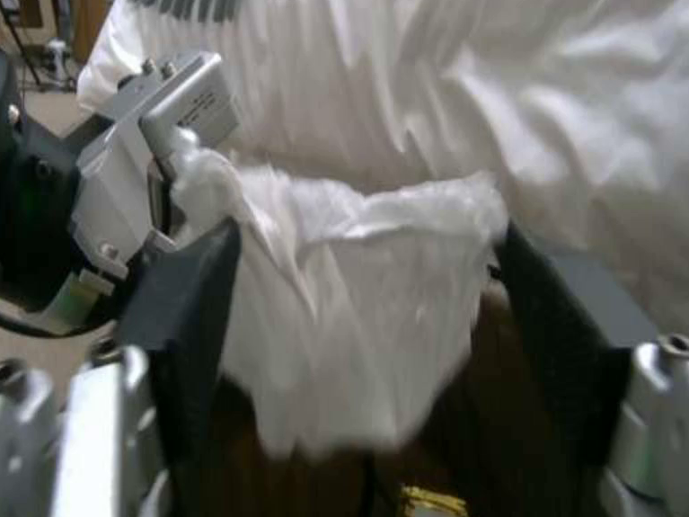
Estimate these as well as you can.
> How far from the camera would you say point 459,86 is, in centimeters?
41 cm.
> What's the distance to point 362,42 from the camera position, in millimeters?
459 mm.
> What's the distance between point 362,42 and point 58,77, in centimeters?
220 cm.
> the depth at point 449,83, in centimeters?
41 cm.
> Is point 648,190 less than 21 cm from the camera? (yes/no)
No.
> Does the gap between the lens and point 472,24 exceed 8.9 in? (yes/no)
Yes.
